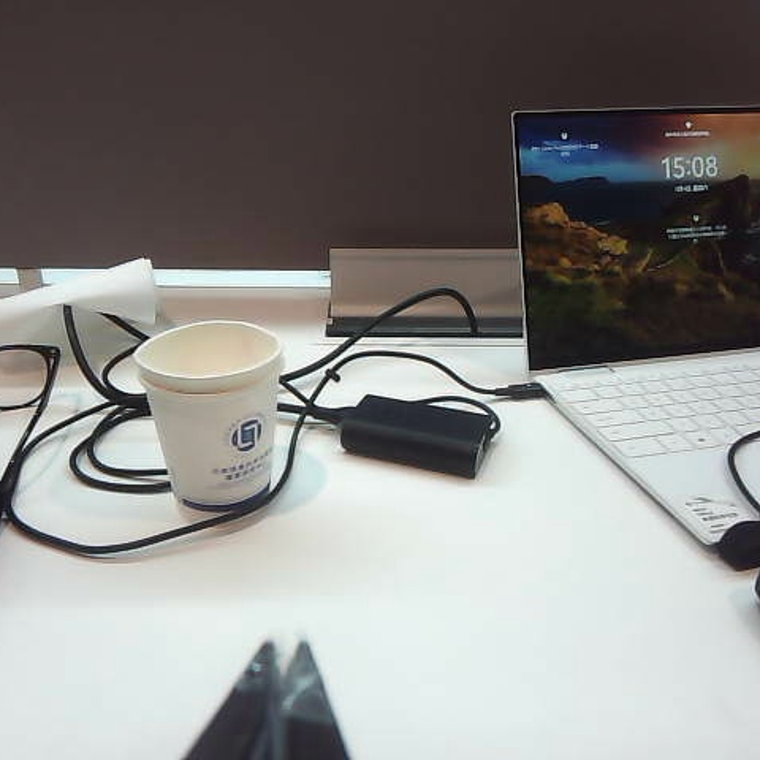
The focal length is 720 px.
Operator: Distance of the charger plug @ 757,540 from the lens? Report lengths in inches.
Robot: Estimated at 14.2 in.
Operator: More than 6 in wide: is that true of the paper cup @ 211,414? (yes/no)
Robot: No.
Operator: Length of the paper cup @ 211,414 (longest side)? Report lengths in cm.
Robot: Somewhere around 10.0 cm.
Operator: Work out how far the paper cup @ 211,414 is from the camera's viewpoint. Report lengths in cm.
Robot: Looks like 35.5 cm.
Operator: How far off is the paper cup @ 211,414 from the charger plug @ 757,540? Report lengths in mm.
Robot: Around 279 mm.
